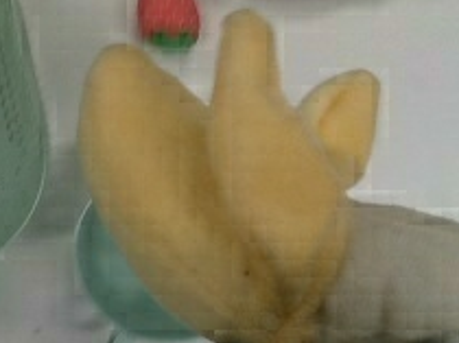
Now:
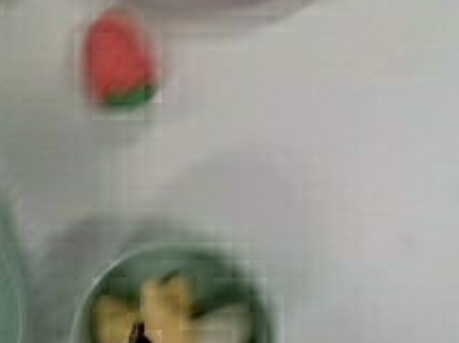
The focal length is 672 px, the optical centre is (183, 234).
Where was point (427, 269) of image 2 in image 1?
hidden
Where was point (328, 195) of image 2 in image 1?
hidden
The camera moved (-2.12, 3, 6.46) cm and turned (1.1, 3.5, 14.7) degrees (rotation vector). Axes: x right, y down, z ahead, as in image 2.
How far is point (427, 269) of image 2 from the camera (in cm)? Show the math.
Match in image 1: hidden, so can't triangulate
Depth: about 44.6 cm
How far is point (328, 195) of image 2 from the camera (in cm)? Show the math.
Match in image 1: hidden, so can't triangulate
Depth: about 45.1 cm
